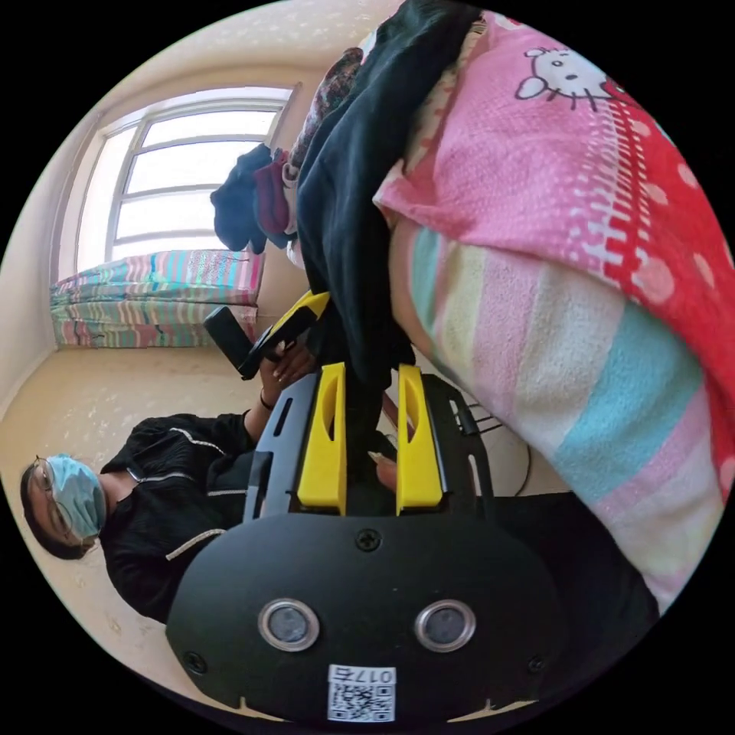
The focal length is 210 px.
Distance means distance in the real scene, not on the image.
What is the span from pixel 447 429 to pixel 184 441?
453mm

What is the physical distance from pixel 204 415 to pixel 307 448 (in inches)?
42.82

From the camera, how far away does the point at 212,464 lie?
12.17 inches

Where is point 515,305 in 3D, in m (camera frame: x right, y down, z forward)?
(0.056, -0.026, 0.068)

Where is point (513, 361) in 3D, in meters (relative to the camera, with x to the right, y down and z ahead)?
(0.061, -0.005, 0.077)

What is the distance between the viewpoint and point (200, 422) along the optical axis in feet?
1.264

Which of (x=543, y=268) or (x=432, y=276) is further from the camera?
(x=432, y=276)

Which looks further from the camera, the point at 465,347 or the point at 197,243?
the point at 197,243

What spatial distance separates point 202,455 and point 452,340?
17.26 inches

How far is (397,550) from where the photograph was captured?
0.134 ft

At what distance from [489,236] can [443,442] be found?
0.270 ft

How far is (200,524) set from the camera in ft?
0.684

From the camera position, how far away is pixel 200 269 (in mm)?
1041

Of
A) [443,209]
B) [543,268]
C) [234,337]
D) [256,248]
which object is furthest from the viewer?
[256,248]

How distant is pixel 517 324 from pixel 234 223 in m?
0.725

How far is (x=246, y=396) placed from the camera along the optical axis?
1.040m

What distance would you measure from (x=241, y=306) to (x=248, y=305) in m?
0.059

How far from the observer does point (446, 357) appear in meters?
0.120

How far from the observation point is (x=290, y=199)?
48.0 cm

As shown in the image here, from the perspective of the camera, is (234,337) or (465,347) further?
(234,337)

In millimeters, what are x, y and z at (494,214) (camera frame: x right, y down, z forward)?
(49, -61, 60)

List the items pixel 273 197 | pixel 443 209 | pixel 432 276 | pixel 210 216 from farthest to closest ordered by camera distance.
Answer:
pixel 210 216 → pixel 273 197 → pixel 432 276 → pixel 443 209

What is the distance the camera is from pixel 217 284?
112.3cm
